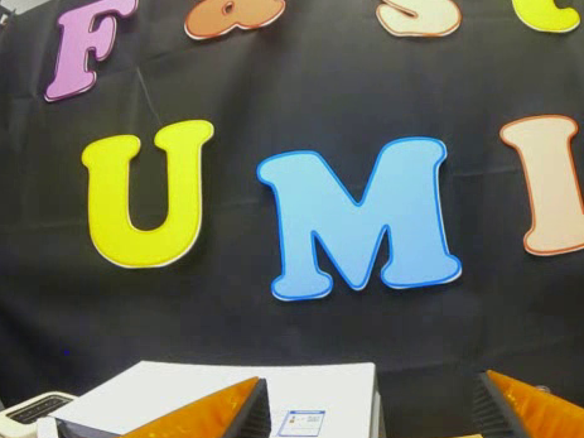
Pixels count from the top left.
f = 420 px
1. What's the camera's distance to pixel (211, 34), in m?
0.76 m
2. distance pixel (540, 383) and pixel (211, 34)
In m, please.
1.03 m
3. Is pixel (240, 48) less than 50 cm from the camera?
Nope
